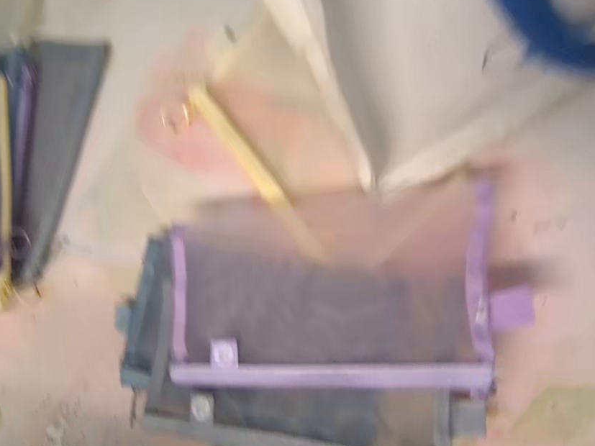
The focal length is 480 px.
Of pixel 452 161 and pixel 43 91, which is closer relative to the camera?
pixel 452 161

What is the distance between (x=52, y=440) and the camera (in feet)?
1.38

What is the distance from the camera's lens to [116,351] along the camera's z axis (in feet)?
1.37

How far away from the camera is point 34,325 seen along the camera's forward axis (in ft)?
1.52

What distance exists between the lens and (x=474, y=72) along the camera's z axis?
10.37 inches

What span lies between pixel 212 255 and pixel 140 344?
0.311 ft

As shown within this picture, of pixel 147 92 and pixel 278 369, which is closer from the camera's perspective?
pixel 278 369

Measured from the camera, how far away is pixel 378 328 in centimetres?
32.7

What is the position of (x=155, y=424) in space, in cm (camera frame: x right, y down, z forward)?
(-10.7, 14.3, 34.5)

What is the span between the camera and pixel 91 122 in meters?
0.49

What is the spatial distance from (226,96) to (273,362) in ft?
0.71

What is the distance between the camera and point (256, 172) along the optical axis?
1.292ft

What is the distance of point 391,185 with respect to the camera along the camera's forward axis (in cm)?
34.7

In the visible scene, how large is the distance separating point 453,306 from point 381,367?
6.0 cm

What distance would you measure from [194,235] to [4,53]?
0.30 metres

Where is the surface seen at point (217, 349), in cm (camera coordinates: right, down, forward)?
(-5.9, 8.8, 34.4)

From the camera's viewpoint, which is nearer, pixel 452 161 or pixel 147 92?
pixel 452 161

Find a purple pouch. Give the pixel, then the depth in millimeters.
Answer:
(330, 311), 347 millimeters
